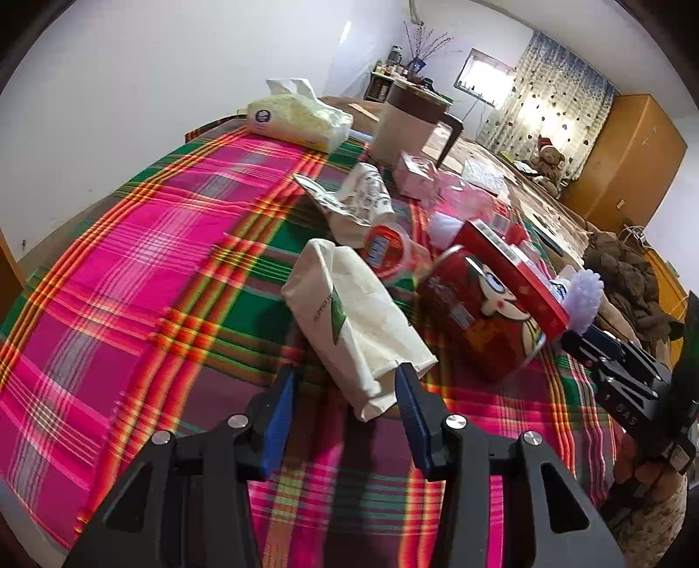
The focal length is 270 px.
Input: Give me the range from the camera to the flat red carton seen at [520, 271]. A rough figure will do. Use a full sentence.
Output: From where the picture was taken, the flat red carton seen at [520, 271] is about 16cm away.
Input: depth of the crumpled cream paper bag seen at [358, 323]
A rough figure will do. Use a full sentence.
Output: Measured from the camera, the crumpled cream paper bag seen at [358, 323] is 12cm away.
Input: Say the depth of the tissue pack seen at [297, 118]. A rough figure will do. Use a full sentence.
Output: The z-distance from the camera to the tissue pack seen at [297, 118] is 29cm.
Input: What's the range from the camera to the spot at [213, 344]? A rough figure will do. Use a full sentence.
Output: The range from the camera to the spot at [213, 344] is 13cm.
Input: Work out how far the spot at [292, 257] is from the camera's viewpoint. A rough figure will do. Use a full sentence.
Output: The camera sees the spot at [292, 257] at a depth of 18cm.
Input: What's the distance between the flat red carton seen at [520, 271] and the crumpled cream paper bag seen at [358, 323]? A rough figure will do. Use a full sentence.
Output: A string stretched from the flat red carton seen at [520, 271] to the crumpled cream paper bag seen at [358, 323] would measure 12cm.
Input: the camera and the spot at [376, 83] more than 92cm apart? Answer yes or no.
Output: Yes.
